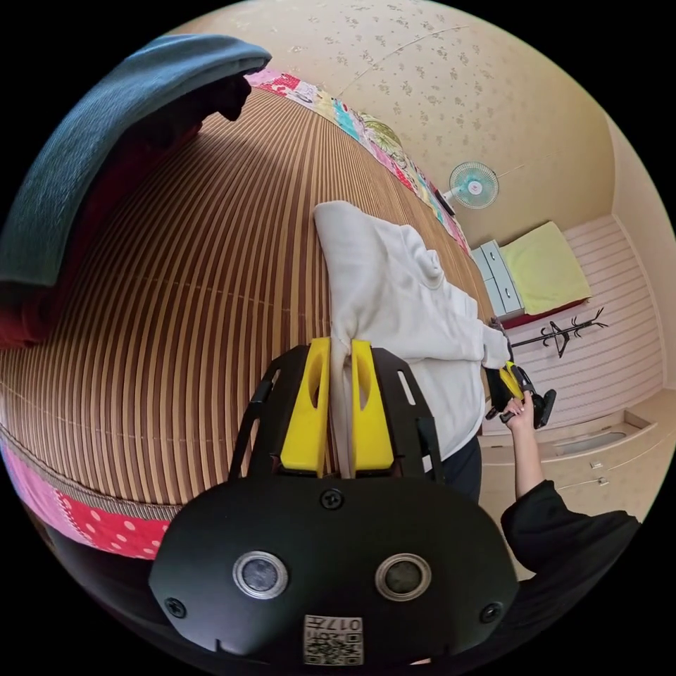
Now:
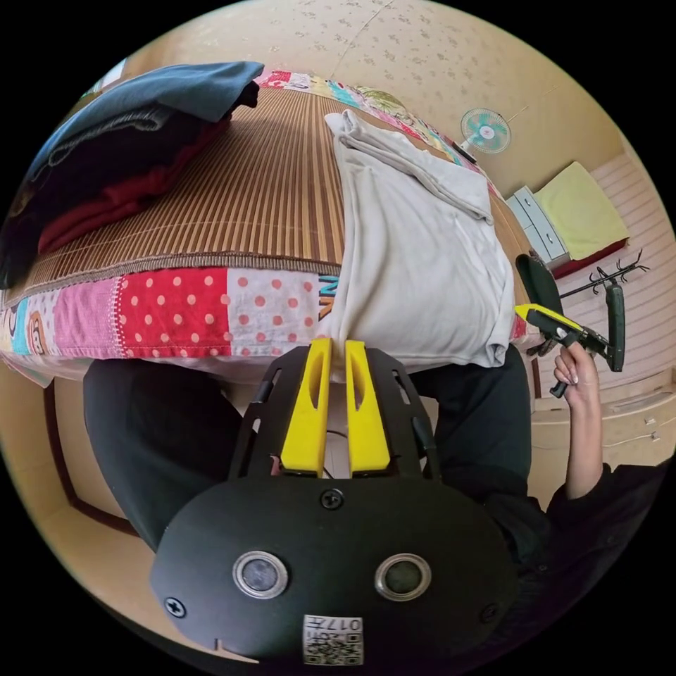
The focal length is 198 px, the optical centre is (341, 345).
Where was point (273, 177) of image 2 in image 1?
[227, 300]
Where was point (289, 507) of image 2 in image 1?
on the gripper
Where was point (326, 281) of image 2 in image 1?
hidden
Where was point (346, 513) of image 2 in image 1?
on the gripper
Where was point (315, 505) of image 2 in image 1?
on the gripper
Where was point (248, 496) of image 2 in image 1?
on the gripper
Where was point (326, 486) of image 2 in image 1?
on the gripper
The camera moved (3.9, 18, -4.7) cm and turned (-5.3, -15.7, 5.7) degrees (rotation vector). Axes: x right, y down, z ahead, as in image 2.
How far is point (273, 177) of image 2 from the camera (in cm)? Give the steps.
In image 1: (227, 300)
Lens distortion: too large to triangulate
Depth ~ 19.6 cm
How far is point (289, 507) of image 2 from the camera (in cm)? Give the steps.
In image 1: it moves with the camera, so can't triangulate
Depth ~ 4.3 cm
